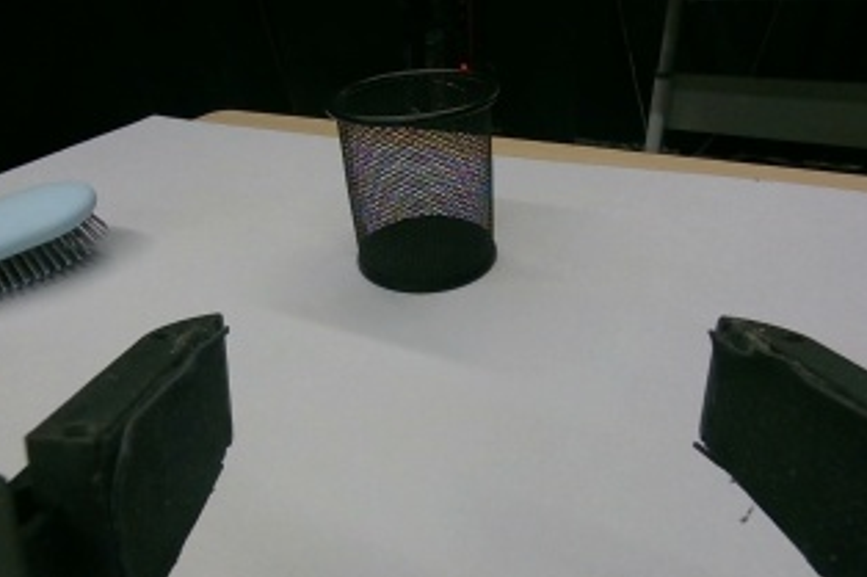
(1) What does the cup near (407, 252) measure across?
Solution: 7.5 cm
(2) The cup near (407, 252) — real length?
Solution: 12.8 cm
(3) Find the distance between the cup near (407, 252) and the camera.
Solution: 32.0 cm
